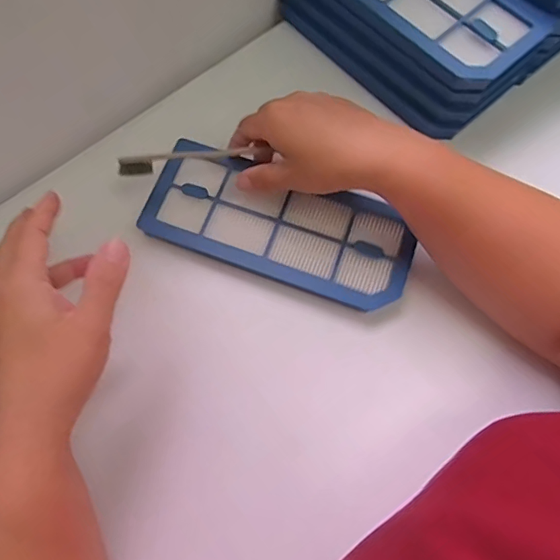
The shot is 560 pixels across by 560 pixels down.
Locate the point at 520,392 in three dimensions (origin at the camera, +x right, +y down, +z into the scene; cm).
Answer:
(17.1, 8.0, 37.3)

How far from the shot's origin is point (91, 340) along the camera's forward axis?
0.251 meters

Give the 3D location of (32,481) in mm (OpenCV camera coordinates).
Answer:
(-115, 93, 227)

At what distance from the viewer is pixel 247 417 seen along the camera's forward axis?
0.385 m

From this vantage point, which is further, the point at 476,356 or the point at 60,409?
the point at 476,356

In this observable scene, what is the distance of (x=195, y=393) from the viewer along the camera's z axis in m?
0.381

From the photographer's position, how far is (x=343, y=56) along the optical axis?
0.438m

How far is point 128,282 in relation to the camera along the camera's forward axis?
14.72 inches

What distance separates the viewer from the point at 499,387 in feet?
1.235

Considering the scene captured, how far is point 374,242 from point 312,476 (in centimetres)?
18.1

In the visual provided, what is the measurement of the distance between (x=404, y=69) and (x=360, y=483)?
1.063 feet

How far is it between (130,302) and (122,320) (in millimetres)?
15

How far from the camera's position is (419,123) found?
0.422m

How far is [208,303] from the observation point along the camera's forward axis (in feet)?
1.275

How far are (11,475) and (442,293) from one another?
12.11 inches

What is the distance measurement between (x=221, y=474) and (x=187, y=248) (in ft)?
0.562

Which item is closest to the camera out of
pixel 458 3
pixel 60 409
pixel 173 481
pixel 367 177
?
pixel 60 409

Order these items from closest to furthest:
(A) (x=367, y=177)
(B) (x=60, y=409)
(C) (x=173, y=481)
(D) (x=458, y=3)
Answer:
(B) (x=60, y=409) < (A) (x=367, y=177) < (C) (x=173, y=481) < (D) (x=458, y=3)

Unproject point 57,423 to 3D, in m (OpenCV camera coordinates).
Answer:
(-0.109, 0.070, 0.238)

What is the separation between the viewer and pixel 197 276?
1.269 ft

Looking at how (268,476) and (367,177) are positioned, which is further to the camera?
(268,476)

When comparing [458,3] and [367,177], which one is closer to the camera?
[367,177]

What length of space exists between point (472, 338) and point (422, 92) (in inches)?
7.77
